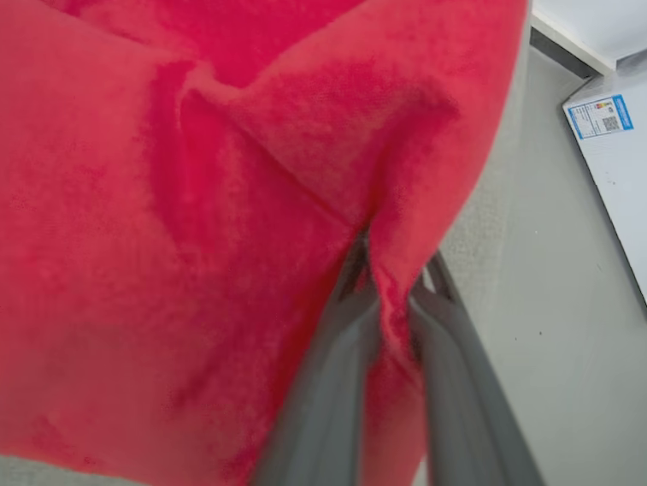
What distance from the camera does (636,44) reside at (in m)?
0.660

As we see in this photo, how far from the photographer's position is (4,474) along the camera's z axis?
0.162 metres

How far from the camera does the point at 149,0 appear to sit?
5.40 inches

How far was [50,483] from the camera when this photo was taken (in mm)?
168

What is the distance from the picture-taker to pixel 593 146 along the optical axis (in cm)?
66.0

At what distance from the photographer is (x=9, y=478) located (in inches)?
6.41

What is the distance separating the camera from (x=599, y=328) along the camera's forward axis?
70.5 centimetres
